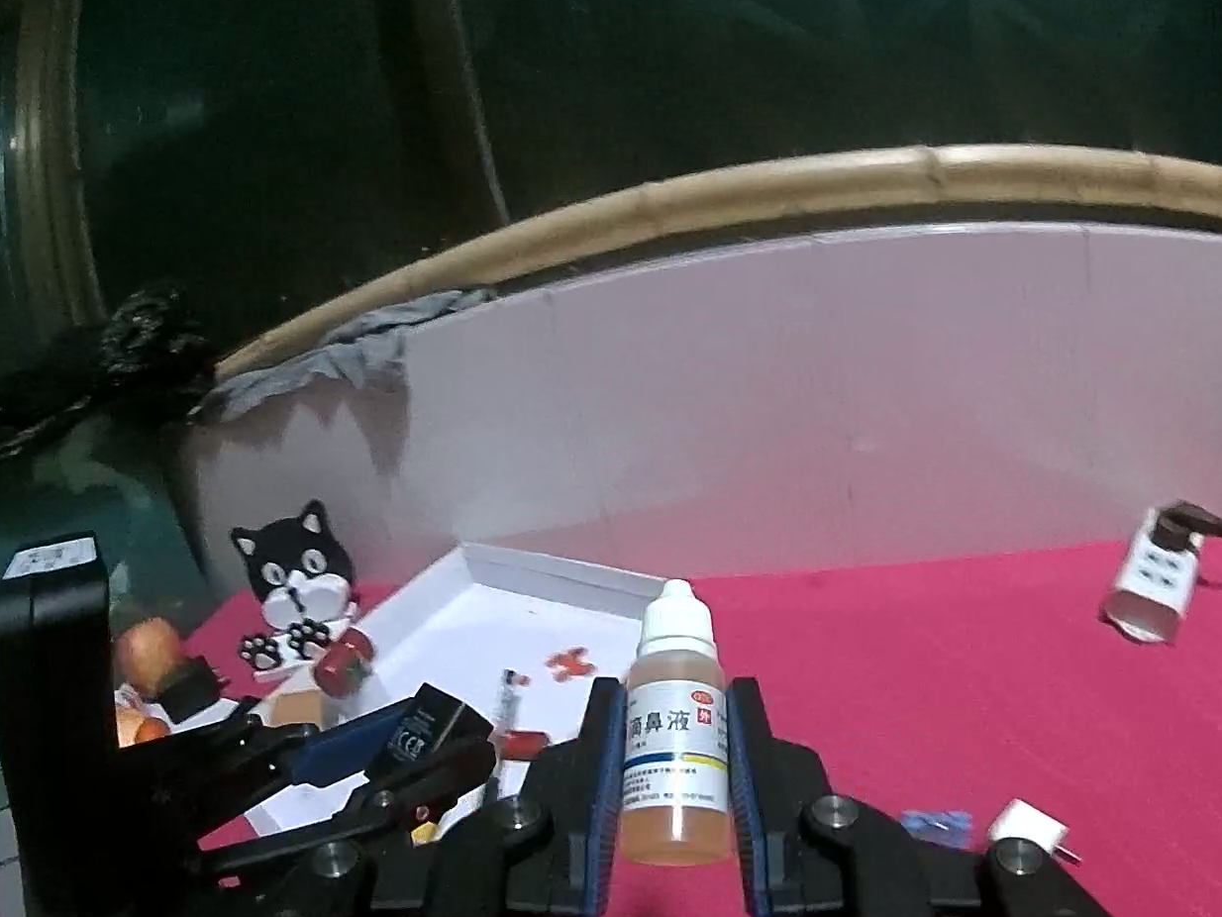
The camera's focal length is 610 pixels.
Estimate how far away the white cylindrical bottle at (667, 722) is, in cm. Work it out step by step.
Physical span ≈ 1.9 cm
Edge pixels: (625, 722), (727, 722)
Span in the image = 727 - 625 = 102 px
Depth = focal length * physical span / span in the image = 610 * 1.9 / 102 = 11.4 cm
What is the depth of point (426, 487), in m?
0.522
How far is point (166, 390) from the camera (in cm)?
49.8
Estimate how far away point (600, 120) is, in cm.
51.4
